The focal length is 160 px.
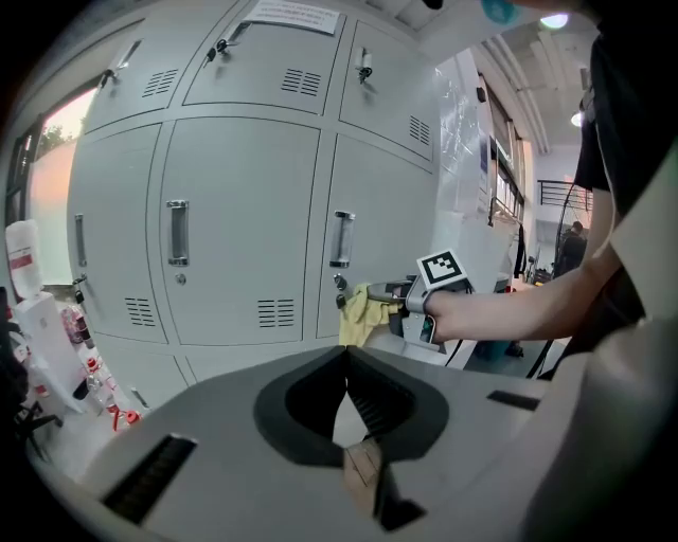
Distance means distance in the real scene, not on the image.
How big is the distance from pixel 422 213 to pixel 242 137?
40.9cm

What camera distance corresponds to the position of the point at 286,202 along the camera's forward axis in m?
0.247

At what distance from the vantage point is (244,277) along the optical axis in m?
0.250

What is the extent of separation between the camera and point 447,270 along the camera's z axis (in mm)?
220

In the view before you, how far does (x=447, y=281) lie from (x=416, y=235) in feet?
0.646

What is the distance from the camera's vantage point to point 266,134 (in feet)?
0.662

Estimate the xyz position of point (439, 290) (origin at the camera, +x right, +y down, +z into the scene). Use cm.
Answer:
(14.8, 3.2, 22.2)

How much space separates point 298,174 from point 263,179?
58 millimetres

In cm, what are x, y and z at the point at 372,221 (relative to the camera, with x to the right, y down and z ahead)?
(6.2, -9.8, 31.7)

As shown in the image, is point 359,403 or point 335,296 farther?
point 335,296

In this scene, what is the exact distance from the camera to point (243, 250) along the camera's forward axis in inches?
9.39

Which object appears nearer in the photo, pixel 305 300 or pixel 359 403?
pixel 359 403

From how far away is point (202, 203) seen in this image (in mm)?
194

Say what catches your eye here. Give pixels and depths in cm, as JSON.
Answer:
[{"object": "cloth", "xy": [359, 312], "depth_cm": 30.5}]

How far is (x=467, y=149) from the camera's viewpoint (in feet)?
1.600

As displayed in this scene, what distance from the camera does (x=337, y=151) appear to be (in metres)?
0.253

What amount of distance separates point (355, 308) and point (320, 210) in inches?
7.81
